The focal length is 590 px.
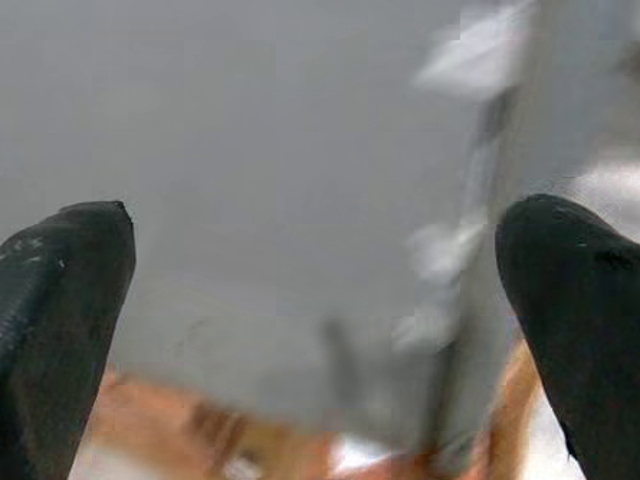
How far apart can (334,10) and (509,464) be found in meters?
0.693

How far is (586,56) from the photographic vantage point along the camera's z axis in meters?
0.229

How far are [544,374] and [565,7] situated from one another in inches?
6.74

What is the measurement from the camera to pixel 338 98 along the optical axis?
27.6 centimetres

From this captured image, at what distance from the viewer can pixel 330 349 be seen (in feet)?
1.577

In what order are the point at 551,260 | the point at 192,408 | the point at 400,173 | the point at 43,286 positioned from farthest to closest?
the point at 192,408
the point at 400,173
the point at 551,260
the point at 43,286

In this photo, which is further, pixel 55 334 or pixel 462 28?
pixel 462 28

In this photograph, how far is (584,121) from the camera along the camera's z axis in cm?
25.5

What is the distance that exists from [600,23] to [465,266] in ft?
0.533

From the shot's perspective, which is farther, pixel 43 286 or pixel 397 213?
pixel 397 213

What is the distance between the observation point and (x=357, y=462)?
63.5 cm

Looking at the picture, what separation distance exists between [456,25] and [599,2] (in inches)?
1.99

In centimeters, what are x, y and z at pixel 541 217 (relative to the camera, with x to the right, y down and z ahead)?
(3.5, -0.4, 9.6)

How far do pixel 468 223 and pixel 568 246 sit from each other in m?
0.239

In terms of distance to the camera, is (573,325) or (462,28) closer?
(573,325)

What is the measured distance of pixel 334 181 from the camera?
32.2 centimetres

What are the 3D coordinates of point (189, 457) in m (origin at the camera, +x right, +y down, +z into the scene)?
(-0.177, 0.293, 0.792)

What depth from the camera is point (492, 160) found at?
281mm

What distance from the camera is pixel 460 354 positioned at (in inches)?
16.78

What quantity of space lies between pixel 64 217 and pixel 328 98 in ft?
0.687

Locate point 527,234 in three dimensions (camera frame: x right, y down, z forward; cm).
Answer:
(3.3, -0.1, 9.7)

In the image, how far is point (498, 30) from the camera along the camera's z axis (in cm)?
22.8

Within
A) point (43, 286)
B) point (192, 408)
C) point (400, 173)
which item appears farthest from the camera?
point (192, 408)
